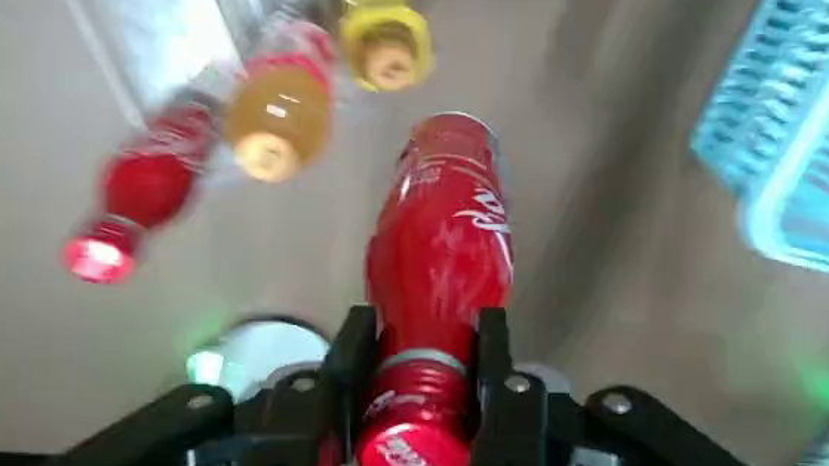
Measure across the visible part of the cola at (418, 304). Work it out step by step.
Physical span ≈ 3.5 cm
Opposite edges: (369, 302), (501, 308)
Span in pixels = √((501 - 369)² + (308 - 302)²) = 132 px
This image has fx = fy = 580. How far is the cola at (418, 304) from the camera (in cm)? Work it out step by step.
Distance from the camera = focal length × physical span / span in pixels = 580 × 3.5 / 132 = 15.4 cm
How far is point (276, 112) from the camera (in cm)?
33.3
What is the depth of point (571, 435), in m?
0.101
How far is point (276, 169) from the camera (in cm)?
31.0
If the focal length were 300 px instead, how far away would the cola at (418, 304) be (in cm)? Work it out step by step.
Distance from the camera = focal length × physical span / span in pixels = 300 × 3.5 / 132 = 8.0 cm
